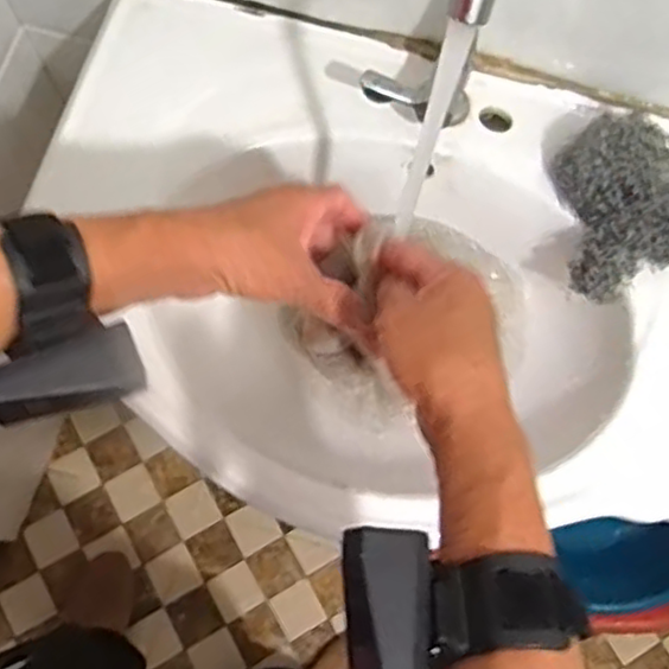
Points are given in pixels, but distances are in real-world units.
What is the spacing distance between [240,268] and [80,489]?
3.223ft

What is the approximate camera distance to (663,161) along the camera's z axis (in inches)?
24.42

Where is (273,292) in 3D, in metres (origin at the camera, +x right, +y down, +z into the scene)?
(-0.033, -0.023, 0.420)

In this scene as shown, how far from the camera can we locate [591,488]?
57.4 centimetres

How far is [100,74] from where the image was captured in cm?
66.2

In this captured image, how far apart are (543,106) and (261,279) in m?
0.375

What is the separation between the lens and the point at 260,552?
1271 mm

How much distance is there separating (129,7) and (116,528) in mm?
857

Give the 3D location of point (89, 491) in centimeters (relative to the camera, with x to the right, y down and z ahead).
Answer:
(-40.1, 25.7, 127.8)

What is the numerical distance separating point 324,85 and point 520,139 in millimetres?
172

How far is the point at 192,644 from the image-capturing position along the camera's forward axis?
1.218 m

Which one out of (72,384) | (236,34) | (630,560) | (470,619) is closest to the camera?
(470,619)

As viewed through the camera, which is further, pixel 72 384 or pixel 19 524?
pixel 19 524

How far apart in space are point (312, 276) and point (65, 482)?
98.7 cm

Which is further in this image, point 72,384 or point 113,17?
point 113,17

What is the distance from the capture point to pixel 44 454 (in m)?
1.268

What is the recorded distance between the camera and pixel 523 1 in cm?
60.0

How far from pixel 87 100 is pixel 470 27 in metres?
0.375

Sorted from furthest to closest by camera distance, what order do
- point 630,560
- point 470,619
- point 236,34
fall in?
point 630,560, point 236,34, point 470,619

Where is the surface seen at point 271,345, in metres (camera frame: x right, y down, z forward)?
(-0.056, 0.010, 0.683)

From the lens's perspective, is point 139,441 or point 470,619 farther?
point 139,441

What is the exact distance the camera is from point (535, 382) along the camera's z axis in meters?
0.683

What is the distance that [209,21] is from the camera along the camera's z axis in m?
0.678
